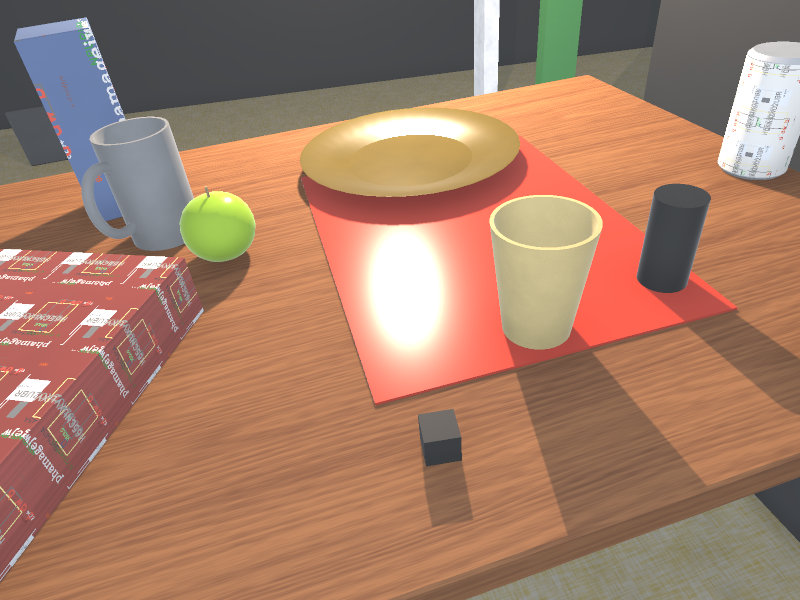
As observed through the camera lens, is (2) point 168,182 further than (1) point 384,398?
Yes

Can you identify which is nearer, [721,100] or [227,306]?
[227,306]

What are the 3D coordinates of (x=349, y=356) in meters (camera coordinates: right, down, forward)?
(-0.038, 0.043, 0.430)

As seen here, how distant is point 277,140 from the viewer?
0.80m

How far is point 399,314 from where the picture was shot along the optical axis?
0.46 metres

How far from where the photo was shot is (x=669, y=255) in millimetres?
435

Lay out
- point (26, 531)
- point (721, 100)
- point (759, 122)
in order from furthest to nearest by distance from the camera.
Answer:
point (721, 100) > point (759, 122) > point (26, 531)

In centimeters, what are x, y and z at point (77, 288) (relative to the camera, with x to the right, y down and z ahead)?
(-24.6, -0.9, 43.3)

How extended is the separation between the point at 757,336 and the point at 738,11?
581 mm

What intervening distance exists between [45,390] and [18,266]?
177 mm

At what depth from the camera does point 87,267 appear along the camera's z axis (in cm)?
45.6

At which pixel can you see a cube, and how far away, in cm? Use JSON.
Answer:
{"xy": [440, 437], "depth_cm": 33.4}

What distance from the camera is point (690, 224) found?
0.42m

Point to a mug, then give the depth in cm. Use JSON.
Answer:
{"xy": [140, 182], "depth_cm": 53.5}

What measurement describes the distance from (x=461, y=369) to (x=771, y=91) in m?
0.42

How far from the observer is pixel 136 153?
1.705 ft

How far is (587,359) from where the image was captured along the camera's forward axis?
40.7 cm

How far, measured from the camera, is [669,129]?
0.72 meters

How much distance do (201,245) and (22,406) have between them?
21.7 centimetres
